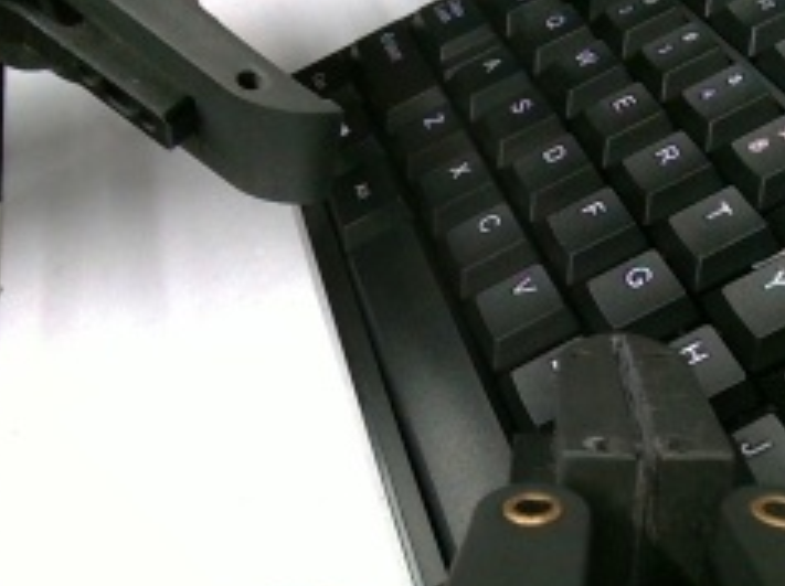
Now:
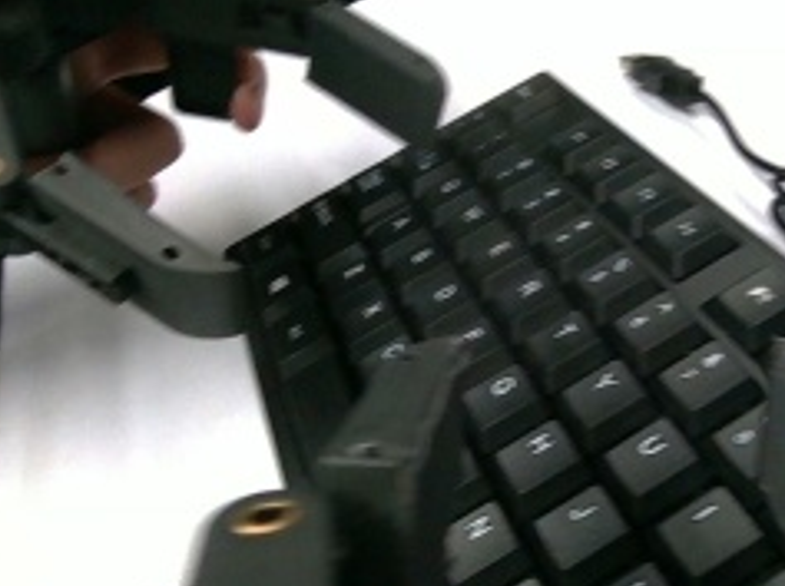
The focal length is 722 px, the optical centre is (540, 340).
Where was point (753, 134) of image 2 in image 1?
out of view
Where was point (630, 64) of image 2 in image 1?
out of view
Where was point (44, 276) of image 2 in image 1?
[57, 102]
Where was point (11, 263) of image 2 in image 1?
[15, 81]
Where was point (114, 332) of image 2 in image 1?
[143, 181]
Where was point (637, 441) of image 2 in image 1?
out of view
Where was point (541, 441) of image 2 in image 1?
[695, 350]
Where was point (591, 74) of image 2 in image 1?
out of view
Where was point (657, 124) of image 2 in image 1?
out of view
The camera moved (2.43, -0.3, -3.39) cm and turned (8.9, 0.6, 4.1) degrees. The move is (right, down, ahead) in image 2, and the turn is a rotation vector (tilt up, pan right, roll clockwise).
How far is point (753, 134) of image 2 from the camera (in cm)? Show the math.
Match in image 1: out of view, so can't triangulate
Estimated depth ≈ 22.8 cm
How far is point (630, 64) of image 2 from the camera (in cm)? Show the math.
Match in image 1: out of view, so can't triangulate
Estimated depth ≈ 26.0 cm
